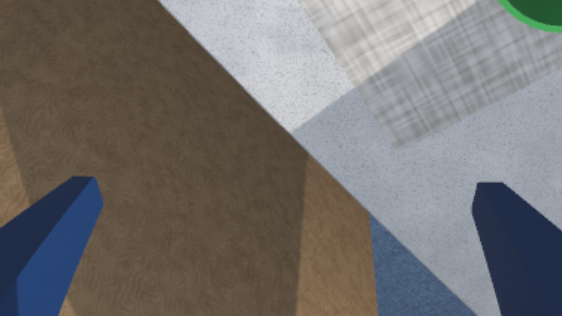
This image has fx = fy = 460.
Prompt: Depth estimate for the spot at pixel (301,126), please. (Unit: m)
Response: 0.304

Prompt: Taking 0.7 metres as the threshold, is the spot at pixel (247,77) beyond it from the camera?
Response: No

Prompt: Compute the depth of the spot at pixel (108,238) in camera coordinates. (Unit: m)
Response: 0.542

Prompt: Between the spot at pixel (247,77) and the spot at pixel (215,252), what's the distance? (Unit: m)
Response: 0.448

